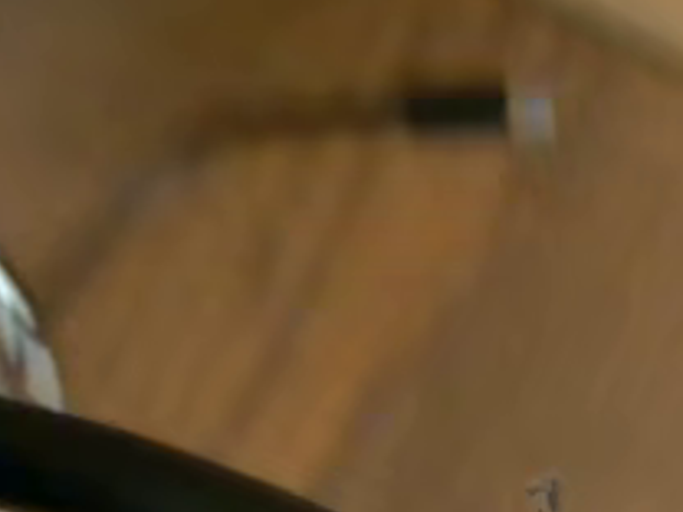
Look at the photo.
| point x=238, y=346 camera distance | 30 cm |
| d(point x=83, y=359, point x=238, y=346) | 5 cm |
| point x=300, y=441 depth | 29 cm |
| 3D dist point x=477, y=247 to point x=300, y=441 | 7 cm |
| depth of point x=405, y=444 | 29 cm |
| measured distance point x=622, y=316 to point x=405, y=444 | 7 cm |
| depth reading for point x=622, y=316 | 28 cm |
